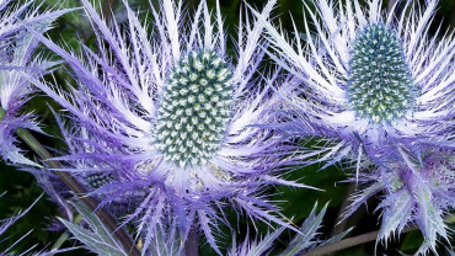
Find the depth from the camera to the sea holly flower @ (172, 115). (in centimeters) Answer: 31 cm
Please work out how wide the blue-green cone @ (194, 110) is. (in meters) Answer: 0.02 m
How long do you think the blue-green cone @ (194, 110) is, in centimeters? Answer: 3 cm
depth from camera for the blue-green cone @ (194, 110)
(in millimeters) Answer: 312 mm
